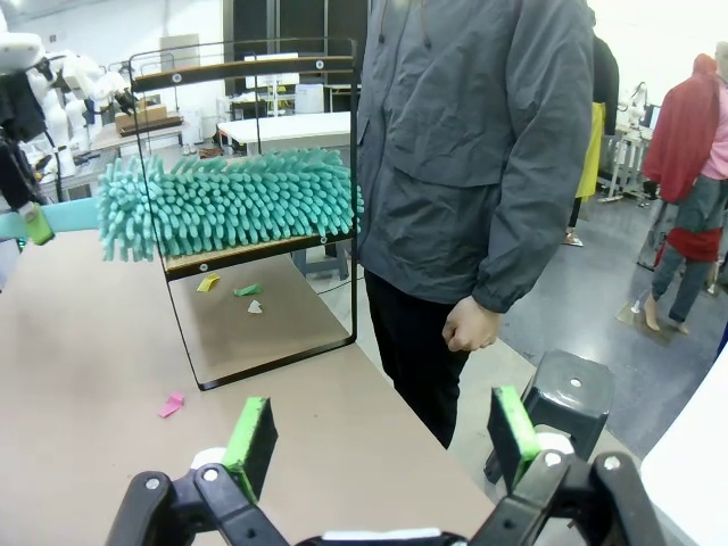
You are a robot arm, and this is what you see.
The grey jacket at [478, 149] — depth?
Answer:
Depth: 20.8 in.
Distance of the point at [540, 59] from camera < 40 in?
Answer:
yes
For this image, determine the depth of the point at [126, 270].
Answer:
Estimated at 27.1 in.
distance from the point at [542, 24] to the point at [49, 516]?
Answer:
Straight line: 30.7 in.
